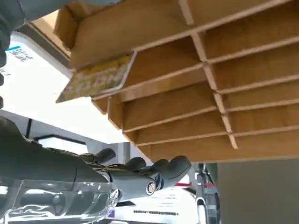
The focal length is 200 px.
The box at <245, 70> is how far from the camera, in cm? 15.5 cm
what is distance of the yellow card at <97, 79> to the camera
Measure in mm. 136 mm
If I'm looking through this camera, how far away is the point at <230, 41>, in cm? 13.9 cm
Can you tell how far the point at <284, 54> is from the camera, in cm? 14.8 cm
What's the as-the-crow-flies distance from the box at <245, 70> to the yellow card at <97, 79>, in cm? 10.9 cm
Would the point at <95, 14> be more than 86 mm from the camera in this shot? yes
